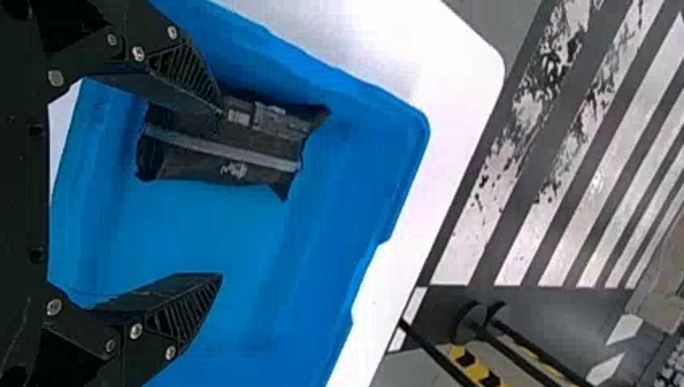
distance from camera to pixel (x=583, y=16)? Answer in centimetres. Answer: From where the picture was taken, pixel (x=583, y=16) is about 183.3 centimetres away.
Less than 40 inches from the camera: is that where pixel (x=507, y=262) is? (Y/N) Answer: N.
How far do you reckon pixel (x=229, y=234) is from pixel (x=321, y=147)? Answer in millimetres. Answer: A string stretched from pixel (x=229, y=234) to pixel (x=321, y=147) would measure 117 millimetres.
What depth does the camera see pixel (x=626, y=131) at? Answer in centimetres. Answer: From where the picture was taken, pixel (x=626, y=131) is about 271.7 centimetres away.
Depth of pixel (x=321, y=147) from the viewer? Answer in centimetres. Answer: Pixel (x=321, y=147) has a depth from the camera of 33.4 centimetres.
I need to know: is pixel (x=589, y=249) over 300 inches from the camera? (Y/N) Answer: N.
